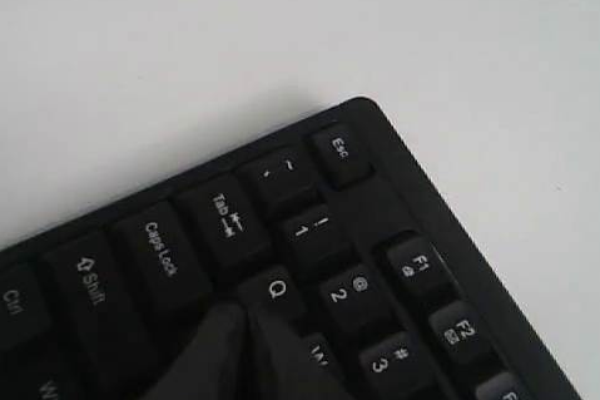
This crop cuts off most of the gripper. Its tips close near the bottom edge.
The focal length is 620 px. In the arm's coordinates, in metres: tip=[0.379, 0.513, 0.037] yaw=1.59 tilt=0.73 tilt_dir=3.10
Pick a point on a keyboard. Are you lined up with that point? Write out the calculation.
Keyboard: at (320, 225)
Going straight down, the gripper lands at: (229, 398)
Offset right in the image ~ 0.023 m
Offset up in the image ~ 0.043 m
Image right, in the arm's axes = (cos(yaw), sin(yaw)) = (cos(1.59), sin(1.59)) = (-0.019, 1.000)
Image up, in the arm's axes = (-sin(yaw), cos(yaw)) = (-1.000, -0.019)
Move = offset right * image right + offset up * image up = 0.023 * (-0.019, 1.000) + 0.043 * (-1.000, -0.019) = (-0.043, 0.022) m
Target = tip + move = (0.379, 0.513) + (-0.043, 0.022) = (0.336, 0.535) m
Length of the move = sqrt((-0.043)**2 + 0.022**2) = 0.048 m
Lined up (within 0.02 m)? 0.048 >= 0.02, so no
